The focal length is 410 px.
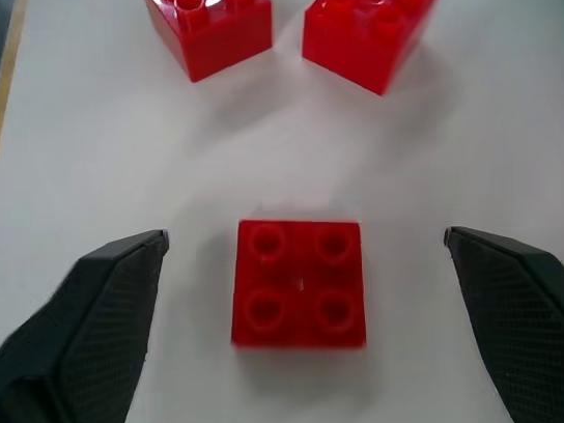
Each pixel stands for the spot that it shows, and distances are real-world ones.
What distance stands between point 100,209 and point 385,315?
0.289 ft

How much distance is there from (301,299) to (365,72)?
81 millimetres

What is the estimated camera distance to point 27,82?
0.14 metres

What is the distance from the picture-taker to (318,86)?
0.14 metres

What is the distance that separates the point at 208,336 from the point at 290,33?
0.365 ft

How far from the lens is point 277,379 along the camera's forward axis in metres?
0.10

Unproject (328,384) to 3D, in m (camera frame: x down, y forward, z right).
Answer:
(0.044, 0.103, 0.012)

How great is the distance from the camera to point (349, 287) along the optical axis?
9.7 cm

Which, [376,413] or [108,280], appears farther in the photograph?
[376,413]

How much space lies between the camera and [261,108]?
5.52 inches

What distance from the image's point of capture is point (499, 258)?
79 millimetres

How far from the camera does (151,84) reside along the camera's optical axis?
0.15 m

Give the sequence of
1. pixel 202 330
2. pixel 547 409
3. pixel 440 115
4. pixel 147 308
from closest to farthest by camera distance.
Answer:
pixel 547 409
pixel 147 308
pixel 202 330
pixel 440 115

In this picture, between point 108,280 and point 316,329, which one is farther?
point 316,329

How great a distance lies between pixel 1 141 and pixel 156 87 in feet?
0.17

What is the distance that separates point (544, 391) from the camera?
65mm

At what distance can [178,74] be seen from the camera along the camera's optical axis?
0.15 metres

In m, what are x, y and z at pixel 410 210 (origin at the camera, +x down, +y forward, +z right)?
(0.000, 0.122, 0.038)

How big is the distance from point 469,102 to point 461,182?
32 millimetres

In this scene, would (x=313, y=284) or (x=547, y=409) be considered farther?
(x=313, y=284)

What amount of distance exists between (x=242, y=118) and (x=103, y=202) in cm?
5.2

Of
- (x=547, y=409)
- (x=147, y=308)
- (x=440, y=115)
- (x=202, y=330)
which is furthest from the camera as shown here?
(x=440, y=115)

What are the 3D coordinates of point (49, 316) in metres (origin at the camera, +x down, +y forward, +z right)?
(0.016, 0.062, -0.035)
